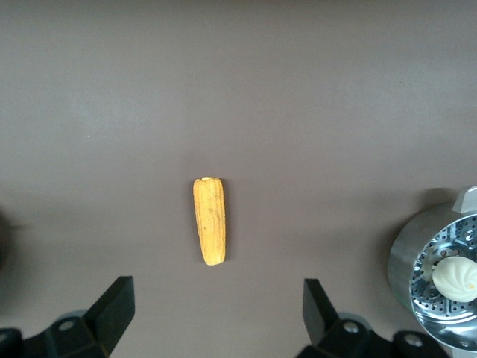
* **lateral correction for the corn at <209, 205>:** 3.7cm left
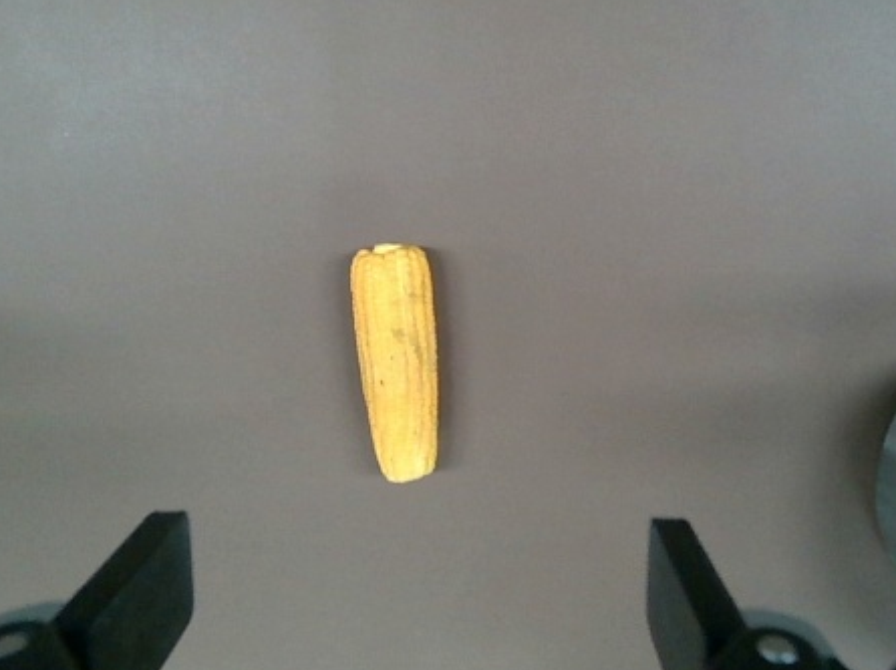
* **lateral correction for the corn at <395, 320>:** 3.7cm left
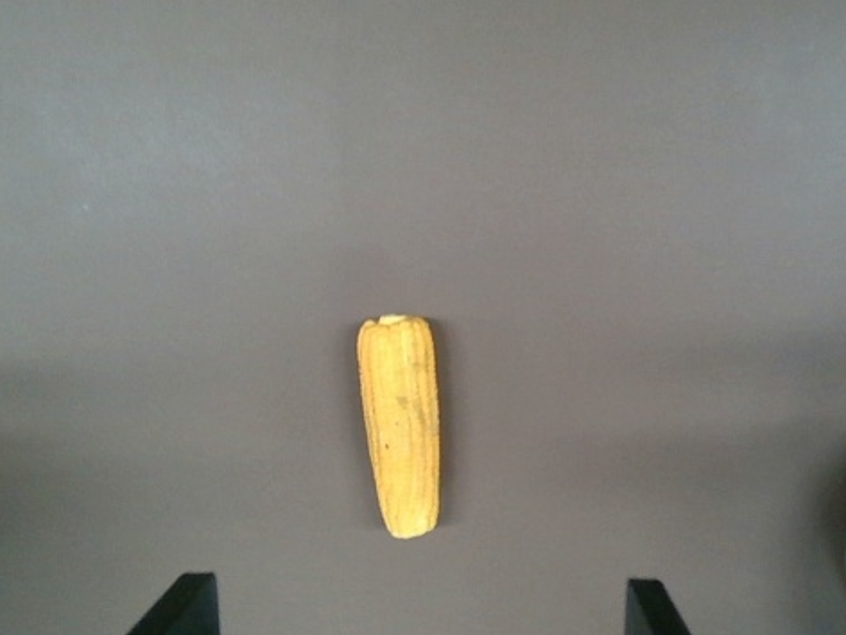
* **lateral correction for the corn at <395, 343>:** 3.8cm left
